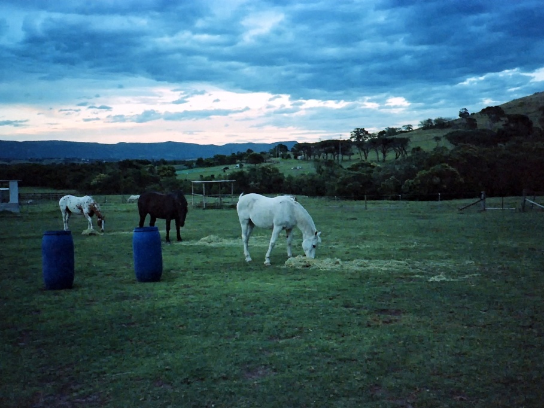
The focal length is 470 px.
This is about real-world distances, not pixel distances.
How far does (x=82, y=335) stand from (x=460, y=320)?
5.23 m

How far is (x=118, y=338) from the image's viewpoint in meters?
6.01

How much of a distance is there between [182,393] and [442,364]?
9.10 feet

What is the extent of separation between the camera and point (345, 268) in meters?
11.0

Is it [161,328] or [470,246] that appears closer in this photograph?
[161,328]

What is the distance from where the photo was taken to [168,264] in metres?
12.0

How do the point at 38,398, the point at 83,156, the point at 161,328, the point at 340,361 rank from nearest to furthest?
the point at 38,398 < the point at 340,361 < the point at 161,328 < the point at 83,156

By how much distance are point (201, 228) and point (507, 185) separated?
3983cm

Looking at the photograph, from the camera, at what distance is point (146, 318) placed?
6.92 metres

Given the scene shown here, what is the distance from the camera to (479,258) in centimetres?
1246

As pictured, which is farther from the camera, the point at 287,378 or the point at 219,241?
the point at 219,241

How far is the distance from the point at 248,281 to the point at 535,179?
4878 centimetres

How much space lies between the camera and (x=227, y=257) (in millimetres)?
13047

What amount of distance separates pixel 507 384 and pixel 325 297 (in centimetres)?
381

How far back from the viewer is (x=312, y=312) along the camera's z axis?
716 cm

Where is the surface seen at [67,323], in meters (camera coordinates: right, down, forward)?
(-2.97, 1.73, 6.72)

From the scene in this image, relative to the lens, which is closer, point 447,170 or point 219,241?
point 219,241

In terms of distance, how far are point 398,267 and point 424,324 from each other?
15.6 feet

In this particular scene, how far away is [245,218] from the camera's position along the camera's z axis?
12454mm

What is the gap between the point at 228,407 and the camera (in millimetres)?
4147

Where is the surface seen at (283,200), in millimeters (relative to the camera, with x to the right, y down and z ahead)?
(301, -98, 11889)

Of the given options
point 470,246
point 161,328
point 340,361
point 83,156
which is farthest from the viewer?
point 83,156

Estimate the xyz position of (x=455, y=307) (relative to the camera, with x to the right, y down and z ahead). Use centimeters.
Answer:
(290, 164, 749)
